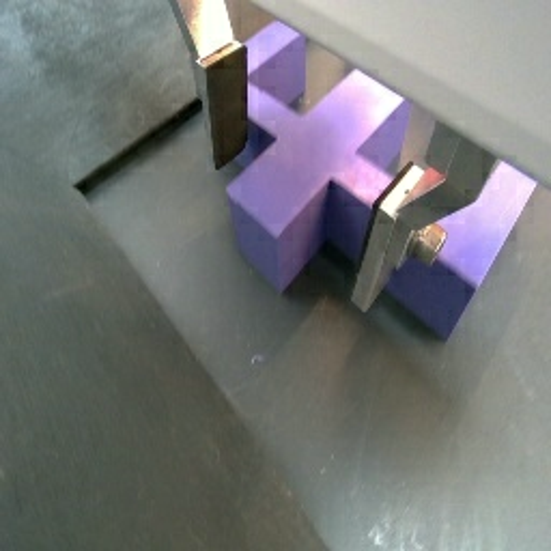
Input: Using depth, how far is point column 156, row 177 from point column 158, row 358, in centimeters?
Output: Approx. 10.3 cm
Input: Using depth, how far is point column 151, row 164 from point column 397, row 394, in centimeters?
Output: Approx. 16.2 cm
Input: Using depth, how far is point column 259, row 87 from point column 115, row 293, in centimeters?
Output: Approx. 11.8 cm
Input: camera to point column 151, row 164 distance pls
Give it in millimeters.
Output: Approx. 200 mm
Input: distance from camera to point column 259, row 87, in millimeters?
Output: Approx. 191 mm
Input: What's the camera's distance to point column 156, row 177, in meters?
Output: Approx. 0.194 m
